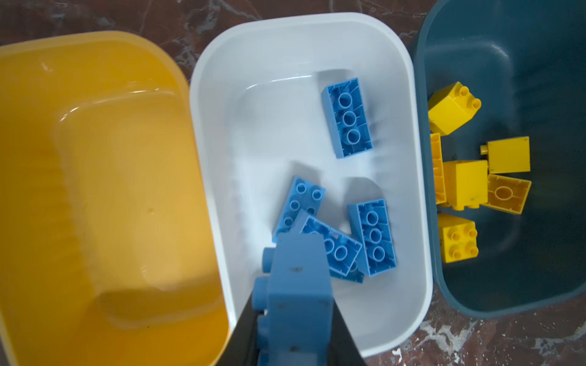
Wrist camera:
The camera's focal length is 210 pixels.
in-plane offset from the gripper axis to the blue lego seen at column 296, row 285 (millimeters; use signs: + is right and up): +2, +33
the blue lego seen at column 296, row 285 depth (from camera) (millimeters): 62
